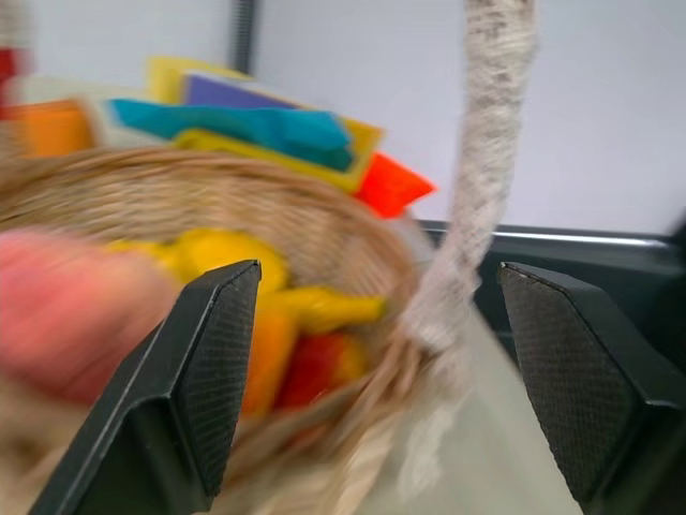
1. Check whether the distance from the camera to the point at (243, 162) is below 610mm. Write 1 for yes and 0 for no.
1
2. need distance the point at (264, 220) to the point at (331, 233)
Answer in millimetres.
44mm
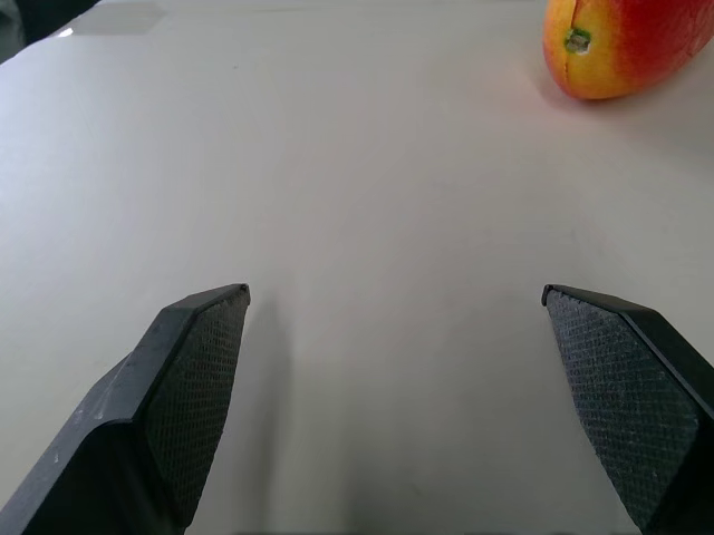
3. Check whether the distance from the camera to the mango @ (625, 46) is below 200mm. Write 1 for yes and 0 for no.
1
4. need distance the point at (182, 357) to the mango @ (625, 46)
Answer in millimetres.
169mm
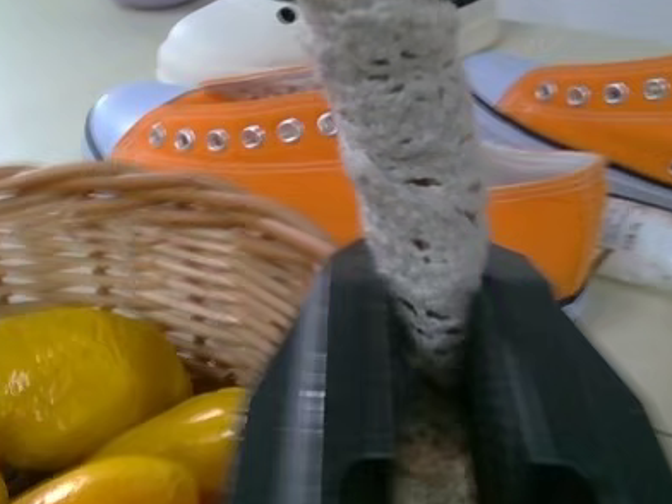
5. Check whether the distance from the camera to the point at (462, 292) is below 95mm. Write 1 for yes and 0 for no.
1
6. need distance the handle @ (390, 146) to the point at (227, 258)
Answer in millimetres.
150mm
